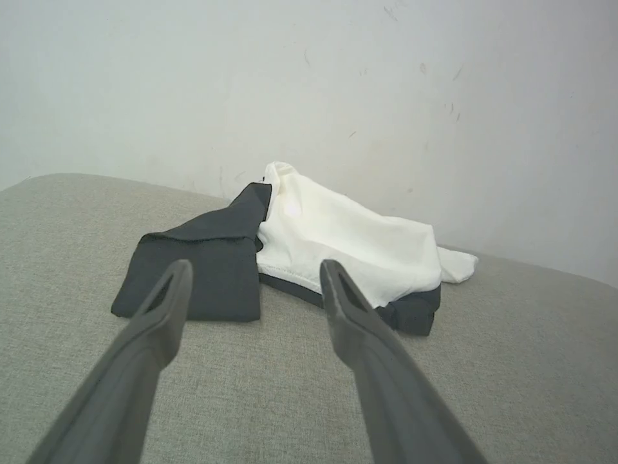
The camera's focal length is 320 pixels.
depth check: the surface at (326,379) vs the surface at (206,140), which is farther
Answer:
the surface at (206,140)
depth check: the surface at (255,164) vs the surface at (49,372), which is farther
Answer:
the surface at (255,164)
depth check: the surface at (615,193) vs the surface at (91,157), which is farther
Answer:
the surface at (615,193)
Give me the range from the camera to the wall at pixel (114,77).
Answer:
52.7 cm
Distance of the surface at (167,142) from the lens?
Answer:
59.4 cm
What's the spatial distance between the surface at (615,193) and the wall at pixel (114,77)?
Answer:
103.5 cm
